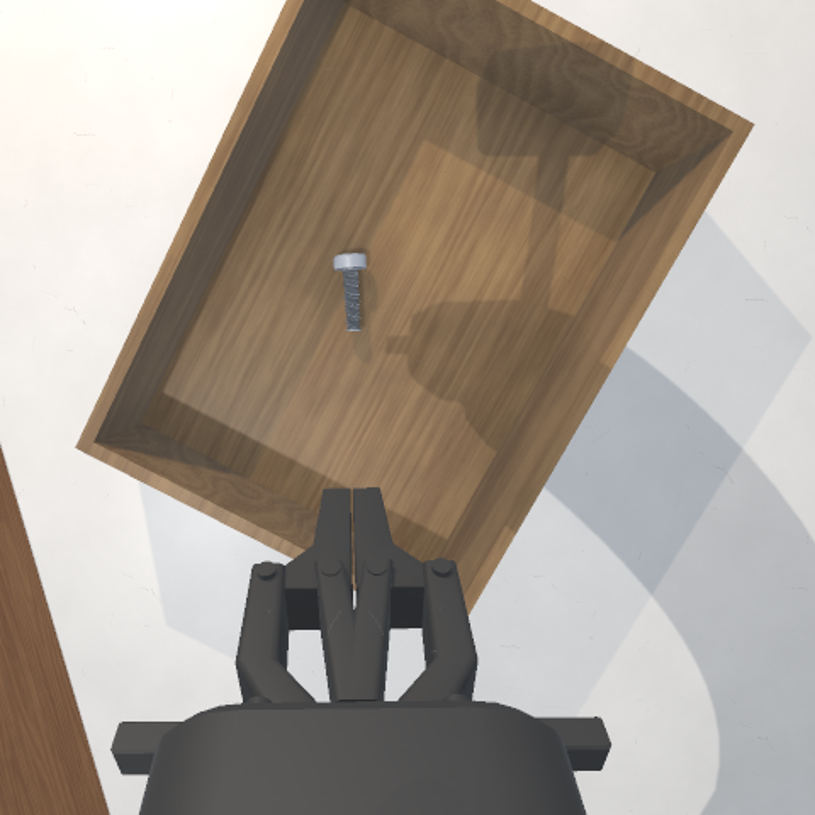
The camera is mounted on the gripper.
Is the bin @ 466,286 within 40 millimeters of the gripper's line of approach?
No.

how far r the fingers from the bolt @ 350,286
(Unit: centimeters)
20.2 centimeters.

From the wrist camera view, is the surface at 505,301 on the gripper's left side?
No.

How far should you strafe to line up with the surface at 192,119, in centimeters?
Left: 9.2 centimeters.

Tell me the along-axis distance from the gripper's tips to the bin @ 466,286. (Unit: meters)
0.213 meters.

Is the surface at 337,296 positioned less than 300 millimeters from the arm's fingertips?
Yes.

